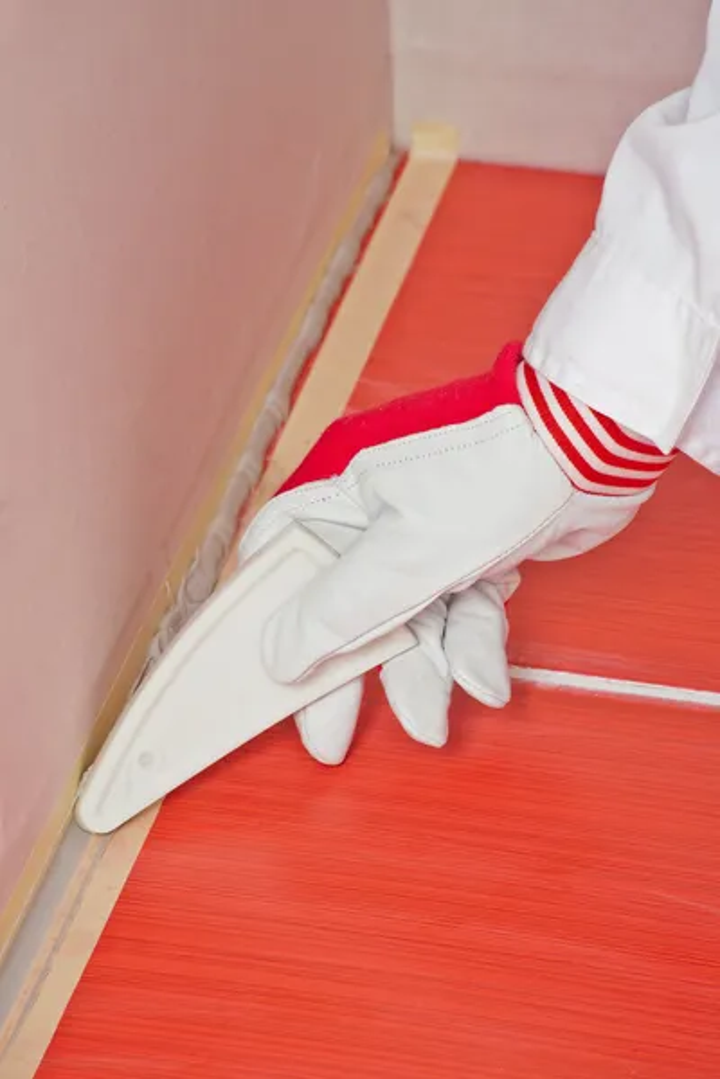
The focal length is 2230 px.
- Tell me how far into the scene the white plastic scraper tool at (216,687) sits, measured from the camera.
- around 109.2 cm
